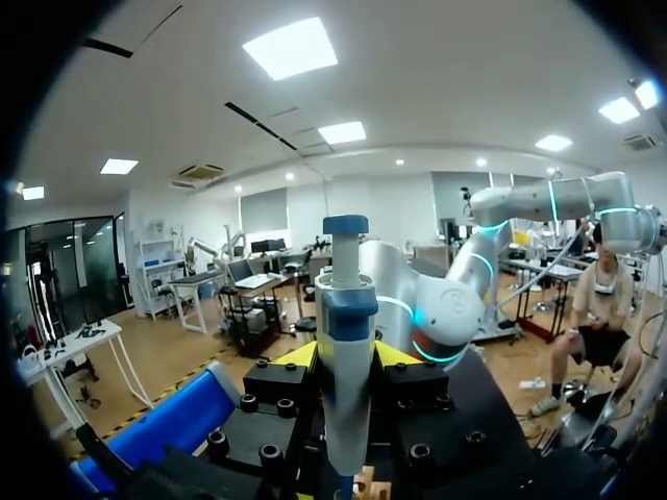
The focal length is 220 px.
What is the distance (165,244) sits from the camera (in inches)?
139.88

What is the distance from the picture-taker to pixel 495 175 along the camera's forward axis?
14.739 feet

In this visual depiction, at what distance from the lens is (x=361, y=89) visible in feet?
5.658

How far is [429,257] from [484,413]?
4780mm

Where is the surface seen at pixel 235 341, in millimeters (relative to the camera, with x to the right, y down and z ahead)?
(-1343, 991, 2357)

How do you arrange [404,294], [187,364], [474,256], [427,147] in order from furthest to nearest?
[427,147] → [187,364] → [474,256] → [404,294]

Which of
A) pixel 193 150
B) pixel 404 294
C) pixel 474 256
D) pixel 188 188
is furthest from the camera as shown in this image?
pixel 188 188

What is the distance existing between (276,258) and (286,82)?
4301 mm

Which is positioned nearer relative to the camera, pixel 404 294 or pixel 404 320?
pixel 404 320

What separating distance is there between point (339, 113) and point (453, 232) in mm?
3783

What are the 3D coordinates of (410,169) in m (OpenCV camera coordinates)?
(1.531, -2.130, 4.691)

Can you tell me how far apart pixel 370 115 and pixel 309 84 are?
0.998 metres

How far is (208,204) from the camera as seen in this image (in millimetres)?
4874

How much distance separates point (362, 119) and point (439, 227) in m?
3.417

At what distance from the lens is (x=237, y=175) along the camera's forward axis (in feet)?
12.793

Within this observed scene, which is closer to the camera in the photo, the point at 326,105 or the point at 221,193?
the point at 326,105

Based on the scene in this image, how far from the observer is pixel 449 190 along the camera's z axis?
4.802m

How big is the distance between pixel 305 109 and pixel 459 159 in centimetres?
327.8

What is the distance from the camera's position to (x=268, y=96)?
1.641m

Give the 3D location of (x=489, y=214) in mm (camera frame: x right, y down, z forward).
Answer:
(366, -118, 464)

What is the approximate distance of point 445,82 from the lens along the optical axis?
1.476m

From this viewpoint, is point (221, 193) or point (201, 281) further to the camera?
point (221, 193)

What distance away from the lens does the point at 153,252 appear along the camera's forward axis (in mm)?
3236
